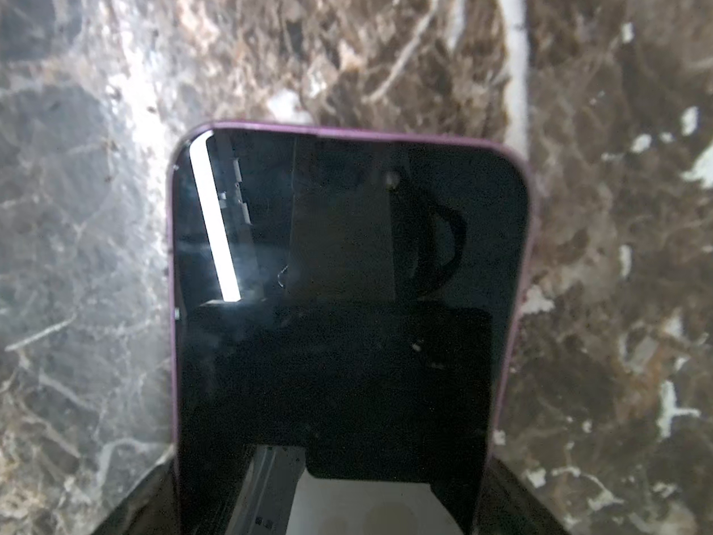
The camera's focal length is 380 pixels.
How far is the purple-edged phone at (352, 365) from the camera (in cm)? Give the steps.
Real span ≈ 7.8 cm
Edge pixels: (175, 363), (504, 367)
Apparent span = sqrt((504 - 175)^2 + (367 - 363)^2) = 329 px
Distance from the camera = focal length * real span / apparent span = 380 * 7.8 / 329 = 9.0 cm
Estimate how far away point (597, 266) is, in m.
0.086
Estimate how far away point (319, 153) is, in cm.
7.8
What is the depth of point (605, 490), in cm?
10.1
